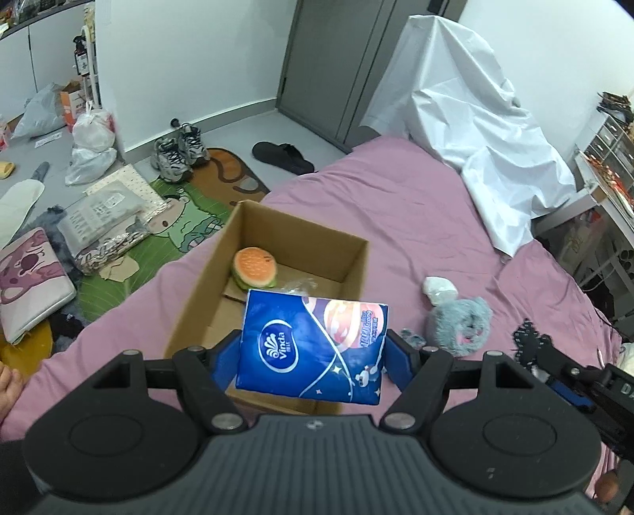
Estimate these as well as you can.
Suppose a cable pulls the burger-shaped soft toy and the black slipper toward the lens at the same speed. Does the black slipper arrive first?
No
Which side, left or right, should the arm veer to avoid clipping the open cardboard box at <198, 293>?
Right
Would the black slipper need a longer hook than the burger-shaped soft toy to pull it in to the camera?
Yes
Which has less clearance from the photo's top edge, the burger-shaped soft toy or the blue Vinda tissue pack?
The burger-shaped soft toy
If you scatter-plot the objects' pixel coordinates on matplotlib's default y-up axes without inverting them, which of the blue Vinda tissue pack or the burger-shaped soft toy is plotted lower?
The burger-shaped soft toy
